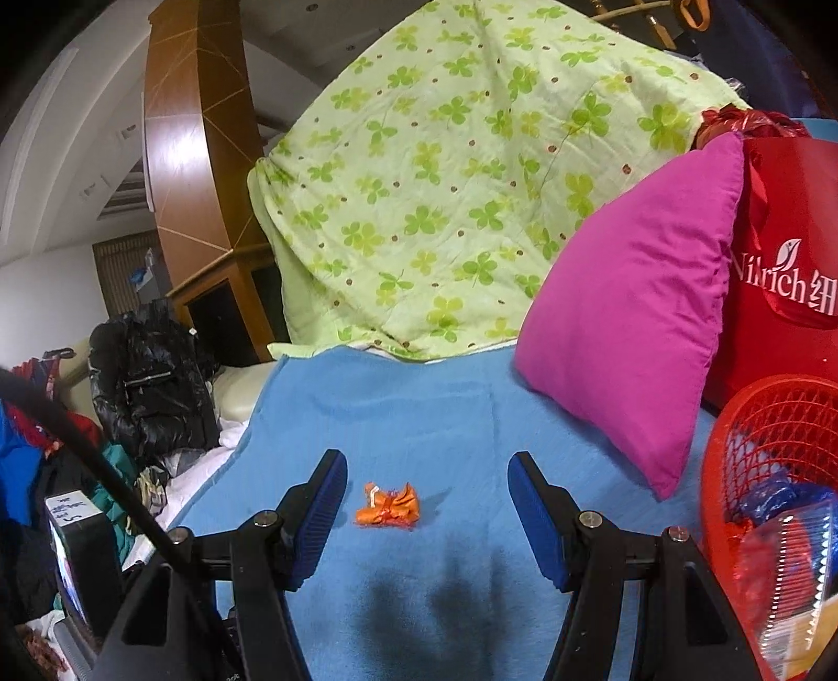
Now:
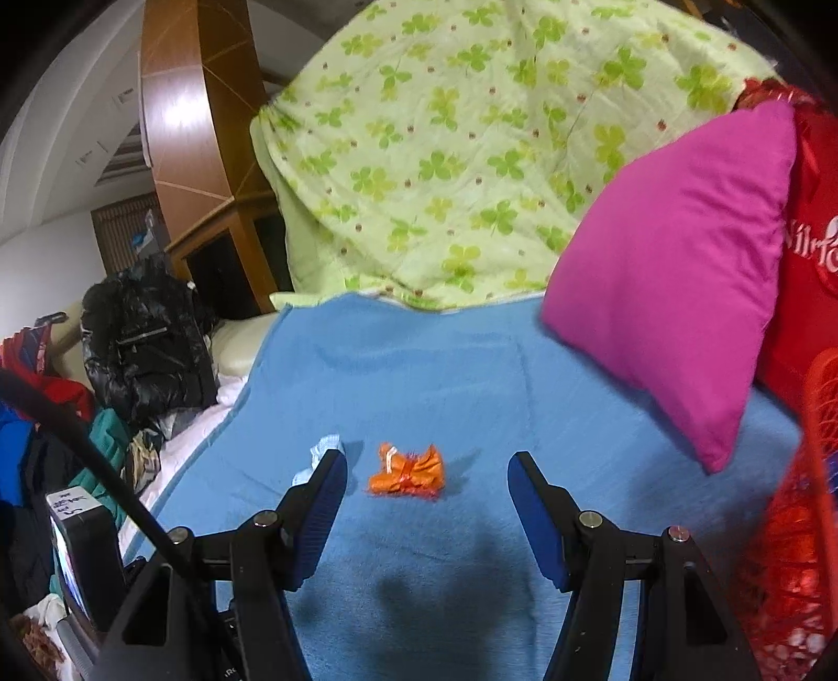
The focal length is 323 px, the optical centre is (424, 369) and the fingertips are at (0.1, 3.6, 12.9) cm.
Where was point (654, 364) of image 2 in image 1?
[603, 407]
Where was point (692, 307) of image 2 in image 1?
[633, 354]
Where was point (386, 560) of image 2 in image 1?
[369, 579]
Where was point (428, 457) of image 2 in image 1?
[405, 493]
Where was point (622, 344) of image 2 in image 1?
[578, 389]
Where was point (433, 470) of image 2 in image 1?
[410, 504]
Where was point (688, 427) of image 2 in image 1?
[638, 460]
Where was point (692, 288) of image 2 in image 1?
[631, 337]
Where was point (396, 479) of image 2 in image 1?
[378, 512]
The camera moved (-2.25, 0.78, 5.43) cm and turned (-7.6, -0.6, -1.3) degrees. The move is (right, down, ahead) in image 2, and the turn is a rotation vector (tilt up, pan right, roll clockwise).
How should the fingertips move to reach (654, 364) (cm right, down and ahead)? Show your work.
In image 1: (603, 407)
Lens distortion: too large to triangulate
Depth ~ 23.6 cm
Right of the camera ~ 20.7 cm
Down from the camera ~ -0.5 cm
From the fingertips = (right, down, depth) - fingertips = (20.7, -0.5, 23.6) - (0.1, 3.6, 12.9) = (20.6, -4.1, 10.7) cm
Is that point where the fingertips would close? no
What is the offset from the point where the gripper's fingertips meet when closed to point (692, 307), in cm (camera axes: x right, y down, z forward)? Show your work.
In image 1: (633, 354)
Lens distortion: too large to triangulate
Depth ~ 19.4 cm
Right of the camera ~ 22.1 cm
Down from the camera ~ -5.1 cm
From the fingertips = (right, down, depth) - fingertips = (22.1, -5.1, 19.4) - (0.1, 3.6, 12.9) = (22.0, -8.7, 6.5) cm
Is that point where the fingertips would close? no
